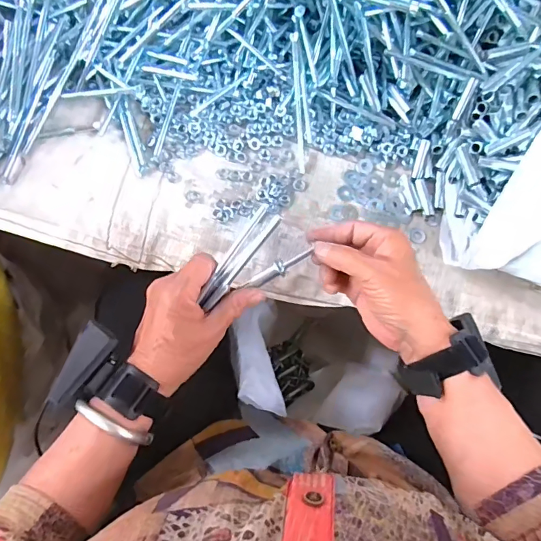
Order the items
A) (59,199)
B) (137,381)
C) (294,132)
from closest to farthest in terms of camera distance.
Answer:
(137,381) < (59,199) < (294,132)

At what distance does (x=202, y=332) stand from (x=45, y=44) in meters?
0.377

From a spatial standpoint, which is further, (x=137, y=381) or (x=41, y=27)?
(x=41, y=27)

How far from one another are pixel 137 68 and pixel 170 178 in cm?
14.2

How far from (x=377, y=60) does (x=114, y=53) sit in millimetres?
306

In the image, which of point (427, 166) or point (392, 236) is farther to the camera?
point (427, 166)

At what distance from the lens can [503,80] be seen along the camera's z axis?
44.2 cm

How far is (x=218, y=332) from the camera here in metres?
0.381

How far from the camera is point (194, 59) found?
493mm

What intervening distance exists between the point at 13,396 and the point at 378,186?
490mm

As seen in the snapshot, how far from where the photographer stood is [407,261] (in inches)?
14.14

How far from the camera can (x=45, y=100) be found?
18.88 inches

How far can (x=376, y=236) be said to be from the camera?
0.376 m

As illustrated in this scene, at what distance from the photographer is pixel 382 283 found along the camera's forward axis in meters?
0.351

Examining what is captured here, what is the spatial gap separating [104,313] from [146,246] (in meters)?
0.285

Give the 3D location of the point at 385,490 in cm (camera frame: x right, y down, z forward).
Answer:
(7.8, 14.9, 29.3)

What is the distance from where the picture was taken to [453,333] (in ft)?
1.119

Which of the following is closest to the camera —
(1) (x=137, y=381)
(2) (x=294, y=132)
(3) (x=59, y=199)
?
(1) (x=137, y=381)

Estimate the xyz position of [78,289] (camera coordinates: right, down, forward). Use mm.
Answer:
(-306, 30, 697)

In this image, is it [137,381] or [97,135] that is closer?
[137,381]

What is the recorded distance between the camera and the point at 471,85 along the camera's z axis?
1.495 ft

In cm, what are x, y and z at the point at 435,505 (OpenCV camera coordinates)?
(10.9, 15.6, 28.7)

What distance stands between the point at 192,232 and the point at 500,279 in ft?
1.094
